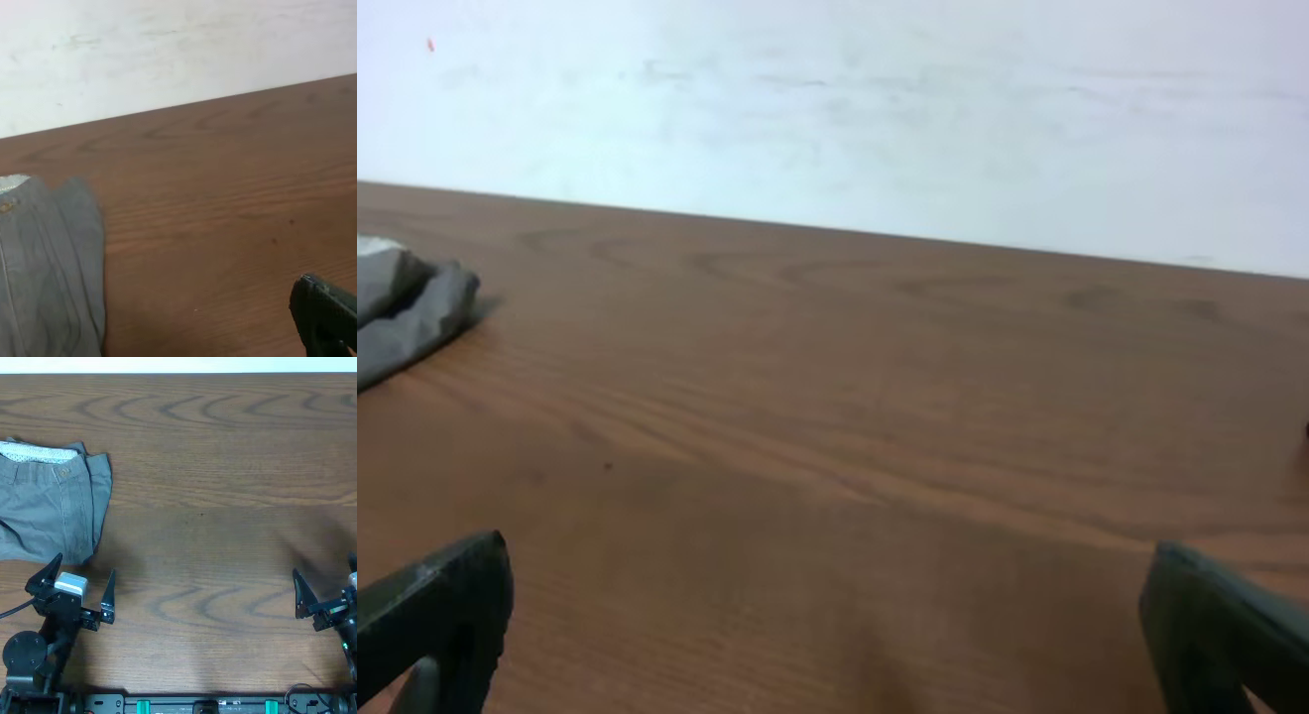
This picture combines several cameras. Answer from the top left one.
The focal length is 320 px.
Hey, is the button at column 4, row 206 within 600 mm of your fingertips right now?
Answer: yes
